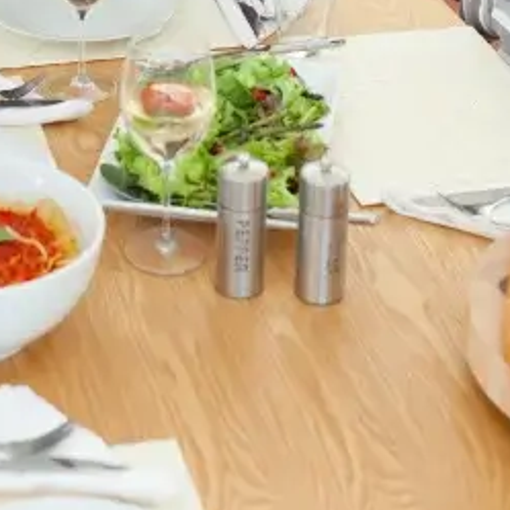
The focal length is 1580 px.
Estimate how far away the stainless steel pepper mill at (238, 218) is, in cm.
134.6
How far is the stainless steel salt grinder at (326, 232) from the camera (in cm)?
133.4
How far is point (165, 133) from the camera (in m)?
1.404
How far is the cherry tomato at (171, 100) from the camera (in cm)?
139.6
